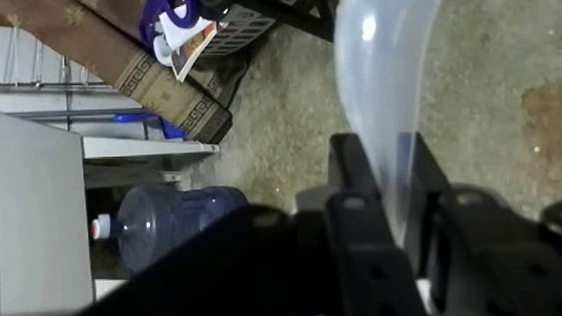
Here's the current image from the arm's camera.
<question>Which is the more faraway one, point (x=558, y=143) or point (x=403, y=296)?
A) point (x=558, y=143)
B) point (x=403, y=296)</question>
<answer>A</answer>
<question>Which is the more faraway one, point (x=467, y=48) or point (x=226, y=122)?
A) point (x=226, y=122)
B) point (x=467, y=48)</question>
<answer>A</answer>
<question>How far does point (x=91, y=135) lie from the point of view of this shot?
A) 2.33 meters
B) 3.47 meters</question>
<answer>A</answer>
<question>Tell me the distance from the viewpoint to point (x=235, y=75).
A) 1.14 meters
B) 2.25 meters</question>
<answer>B</answer>
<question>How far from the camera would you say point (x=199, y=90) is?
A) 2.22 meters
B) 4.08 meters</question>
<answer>A</answer>
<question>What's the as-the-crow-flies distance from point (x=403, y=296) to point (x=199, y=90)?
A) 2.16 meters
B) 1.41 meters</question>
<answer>A</answer>
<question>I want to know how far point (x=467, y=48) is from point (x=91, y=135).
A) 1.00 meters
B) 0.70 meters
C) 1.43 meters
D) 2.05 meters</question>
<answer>C</answer>
